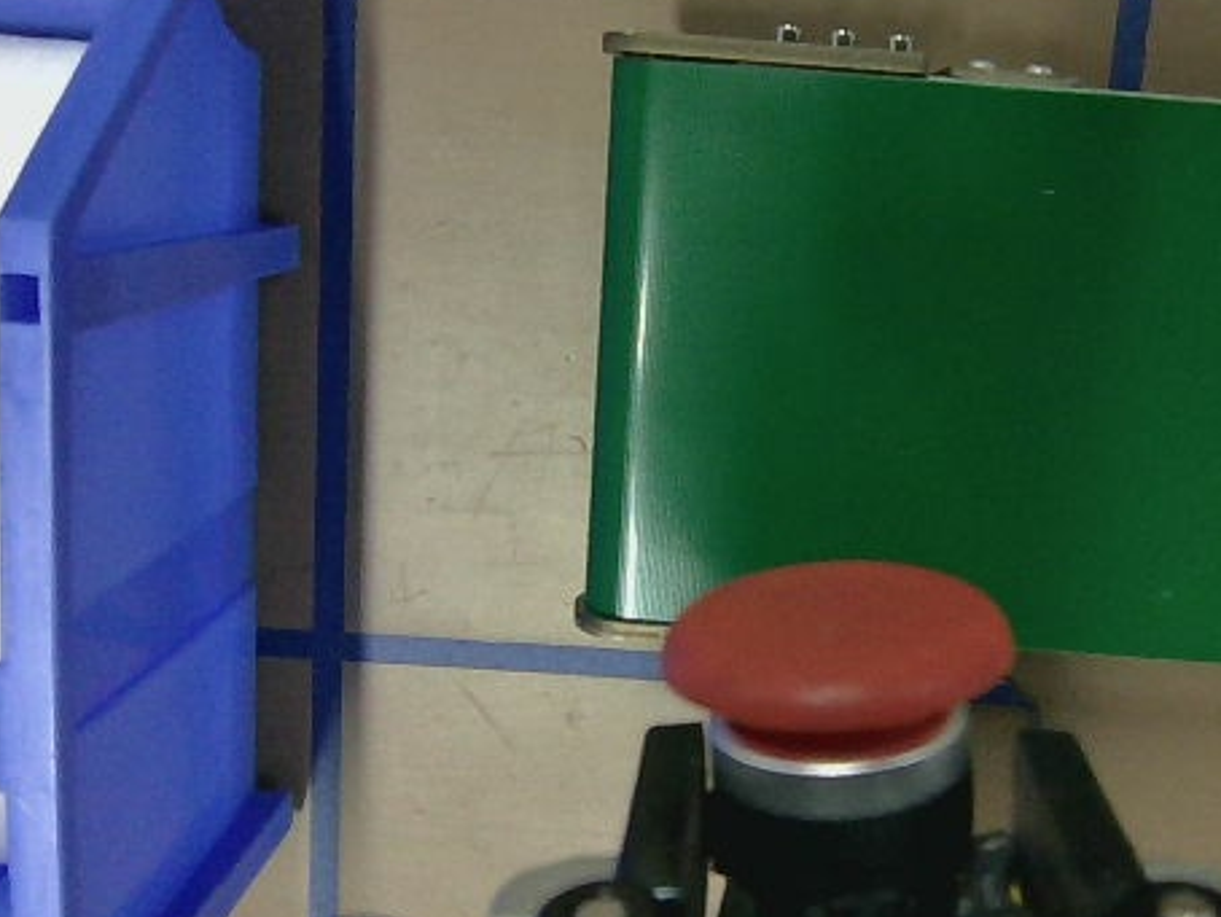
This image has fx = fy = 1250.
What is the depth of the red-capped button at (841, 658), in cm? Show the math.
True size ≈ 4.2 cm
Endpoints: (665, 658), (1012, 658)
Apparent size = 1012 − 665 = 347 px
Distance = focal length × true size ÷ apparent size = 1250 × 4.2 ÷ 347 = 15.1 cm
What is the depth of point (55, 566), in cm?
26.5
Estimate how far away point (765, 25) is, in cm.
37.8
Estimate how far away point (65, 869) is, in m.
0.279
